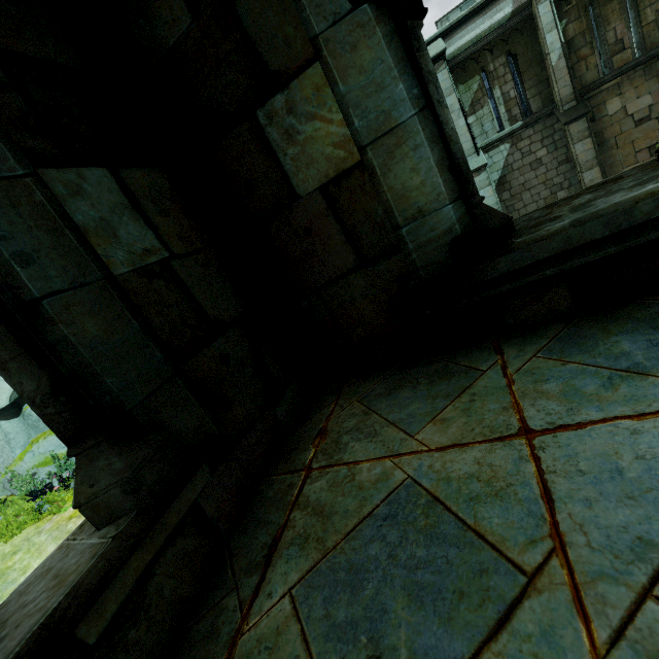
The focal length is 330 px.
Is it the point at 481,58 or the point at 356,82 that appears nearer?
the point at 356,82

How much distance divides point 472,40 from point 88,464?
17399mm

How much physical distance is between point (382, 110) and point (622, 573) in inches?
63.3

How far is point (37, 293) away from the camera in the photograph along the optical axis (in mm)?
1001

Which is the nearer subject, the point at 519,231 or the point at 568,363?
the point at 568,363

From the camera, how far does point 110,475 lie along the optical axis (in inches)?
40.8

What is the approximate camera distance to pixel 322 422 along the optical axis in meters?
1.72

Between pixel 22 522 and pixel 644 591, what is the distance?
21946 millimetres

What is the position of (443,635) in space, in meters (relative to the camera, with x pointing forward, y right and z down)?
(0.71, 0.25, 0.66)

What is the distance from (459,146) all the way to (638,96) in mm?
17034

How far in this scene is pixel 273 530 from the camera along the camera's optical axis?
1.22 meters

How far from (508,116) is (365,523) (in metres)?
17.2

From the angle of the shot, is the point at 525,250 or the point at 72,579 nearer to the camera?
the point at 72,579

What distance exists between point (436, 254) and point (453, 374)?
566mm

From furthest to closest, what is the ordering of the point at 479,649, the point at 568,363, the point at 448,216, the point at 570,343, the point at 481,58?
the point at 481,58 → the point at 448,216 → the point at 570,343 → the point at 568,363 → the point at 479,649

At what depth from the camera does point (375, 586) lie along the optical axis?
87 centimetres

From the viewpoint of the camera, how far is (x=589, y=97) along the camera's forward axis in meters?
12.5

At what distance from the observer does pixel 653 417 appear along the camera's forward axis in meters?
0.90

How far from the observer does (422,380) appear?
161 cm

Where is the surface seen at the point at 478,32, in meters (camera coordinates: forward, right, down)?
(12.50, 5.64, -11.27)

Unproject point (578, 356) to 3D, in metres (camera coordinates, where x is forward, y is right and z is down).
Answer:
(1.24, 0.94, 0.10)

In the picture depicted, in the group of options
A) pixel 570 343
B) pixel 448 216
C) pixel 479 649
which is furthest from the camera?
pixel 448 216

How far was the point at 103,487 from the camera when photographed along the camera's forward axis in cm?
103
